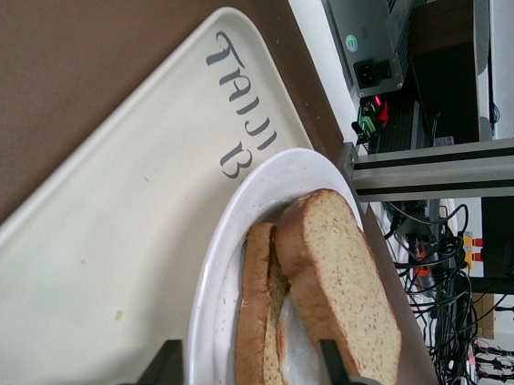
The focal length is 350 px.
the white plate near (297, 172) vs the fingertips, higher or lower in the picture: higher
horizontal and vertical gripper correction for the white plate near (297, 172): right 26 mm, up 88 mm
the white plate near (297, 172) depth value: 226 mm
